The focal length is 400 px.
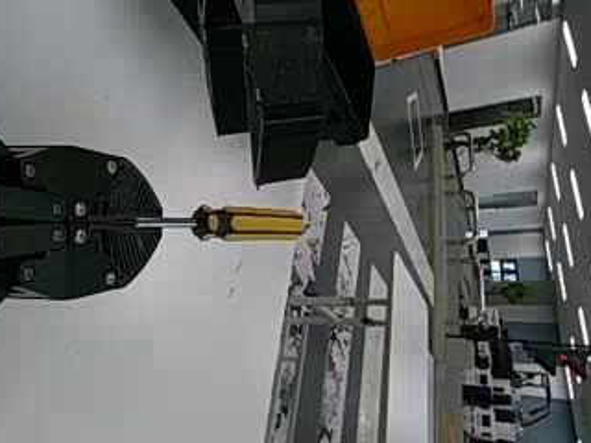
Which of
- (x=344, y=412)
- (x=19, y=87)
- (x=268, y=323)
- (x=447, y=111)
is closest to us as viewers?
(x=19, y=87)

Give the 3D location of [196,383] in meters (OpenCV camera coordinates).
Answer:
(-0.107, 0.174, 0.429)

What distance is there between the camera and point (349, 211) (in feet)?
10.855

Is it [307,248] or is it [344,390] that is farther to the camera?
[344,390]

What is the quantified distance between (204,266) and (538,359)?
22.136ft

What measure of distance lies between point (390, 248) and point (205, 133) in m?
4.048

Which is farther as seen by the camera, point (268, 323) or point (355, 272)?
point (355, 272)

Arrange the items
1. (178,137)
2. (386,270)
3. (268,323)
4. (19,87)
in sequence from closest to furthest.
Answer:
1. (19,87)
2. (178,137)
3. (268,323)
4. (386,270)

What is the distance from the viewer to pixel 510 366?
29.704 feet

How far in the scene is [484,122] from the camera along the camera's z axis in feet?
30.264

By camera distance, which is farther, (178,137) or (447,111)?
(447,111)

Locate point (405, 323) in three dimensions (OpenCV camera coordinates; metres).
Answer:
(0.364, 0.341, 1.342)

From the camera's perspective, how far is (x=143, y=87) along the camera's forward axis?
0.405 meters

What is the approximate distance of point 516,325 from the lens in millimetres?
12693

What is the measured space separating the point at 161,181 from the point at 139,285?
110mm

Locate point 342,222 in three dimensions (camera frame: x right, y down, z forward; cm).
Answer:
(36.2, 0.7, 313.2)

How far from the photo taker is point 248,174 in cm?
56.1

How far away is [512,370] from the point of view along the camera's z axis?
9.077 meters

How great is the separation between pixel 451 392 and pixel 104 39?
7.721 m

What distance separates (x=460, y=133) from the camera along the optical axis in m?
9.271

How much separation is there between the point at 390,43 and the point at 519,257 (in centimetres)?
1414.6

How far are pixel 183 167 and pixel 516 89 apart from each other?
32.662ft

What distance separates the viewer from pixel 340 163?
10.543ft
